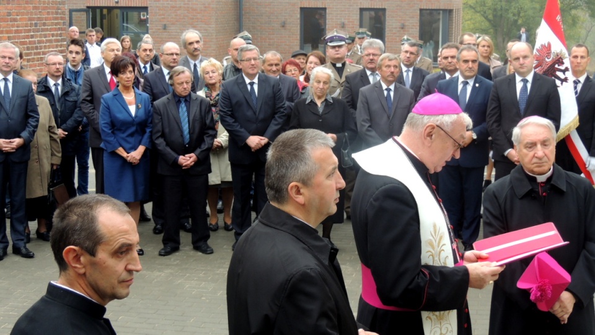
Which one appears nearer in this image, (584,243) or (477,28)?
(584,243)

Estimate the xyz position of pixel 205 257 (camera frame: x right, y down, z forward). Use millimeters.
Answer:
(-1037, 1016, 8375)

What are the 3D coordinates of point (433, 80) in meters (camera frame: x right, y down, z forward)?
(1.72, -1.10, 9.39)

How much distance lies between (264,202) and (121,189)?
1.66 meters

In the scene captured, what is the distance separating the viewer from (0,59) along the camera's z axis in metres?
8.16

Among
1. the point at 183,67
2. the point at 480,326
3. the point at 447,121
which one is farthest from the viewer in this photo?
the point at 183,67

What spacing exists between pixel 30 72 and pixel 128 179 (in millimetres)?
2016

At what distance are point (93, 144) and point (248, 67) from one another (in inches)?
83.1

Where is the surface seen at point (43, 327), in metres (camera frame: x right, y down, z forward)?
(-0.88, 0.55, 2.56)

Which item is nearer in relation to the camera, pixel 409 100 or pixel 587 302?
pixel 587 302

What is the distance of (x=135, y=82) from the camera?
9.77 m

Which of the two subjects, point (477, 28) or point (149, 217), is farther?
point (477, 28)

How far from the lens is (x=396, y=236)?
3.59 meters

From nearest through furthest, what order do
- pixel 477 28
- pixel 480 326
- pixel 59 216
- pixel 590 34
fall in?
1. pixel 59 216
2. pixel 480 326
3. pixel 477 28
4. pixel 590 34

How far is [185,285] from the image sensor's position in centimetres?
743

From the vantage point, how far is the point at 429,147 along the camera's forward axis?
3918 millimetres

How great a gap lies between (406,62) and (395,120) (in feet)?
6.63

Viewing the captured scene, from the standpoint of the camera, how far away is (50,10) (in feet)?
39.2

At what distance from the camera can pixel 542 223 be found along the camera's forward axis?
14.7ft

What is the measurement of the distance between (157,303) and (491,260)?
386cm

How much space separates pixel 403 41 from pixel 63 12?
651cm

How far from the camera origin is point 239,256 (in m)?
3.12

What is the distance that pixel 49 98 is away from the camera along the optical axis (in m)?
9.33
